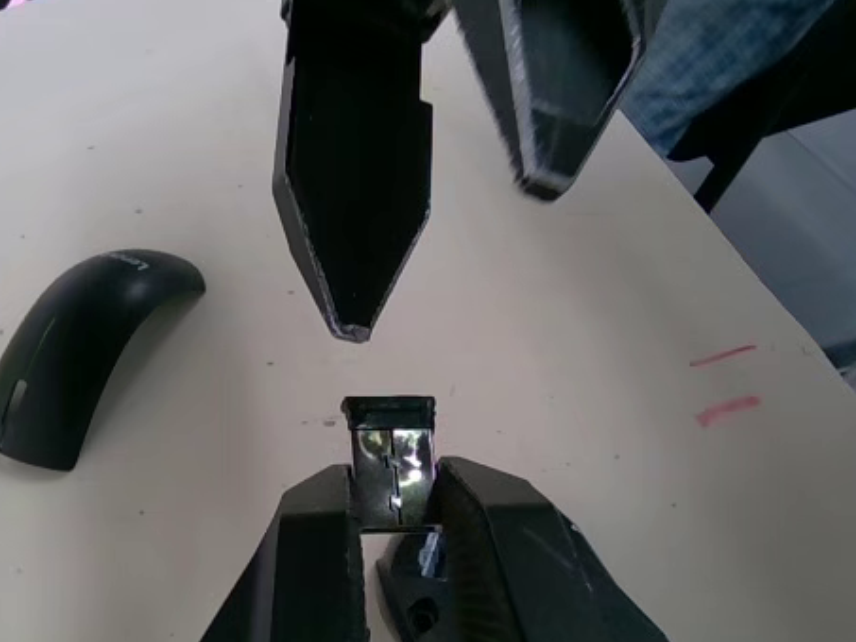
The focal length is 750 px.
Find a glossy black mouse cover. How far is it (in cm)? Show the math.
Location: (65, 350)
Edge pixels: (3, 453), (153, 252)
Apparent size = √((153 - 3)² + (453 - 252)²) = 251 px
Physical size ≈ 10.1 cm
Depth = focal length × physical size / apparent size = 750 × 10.1 / 251 = 30.2 cm
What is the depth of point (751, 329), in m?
0.251
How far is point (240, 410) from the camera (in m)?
0.280
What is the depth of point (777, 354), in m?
0.244
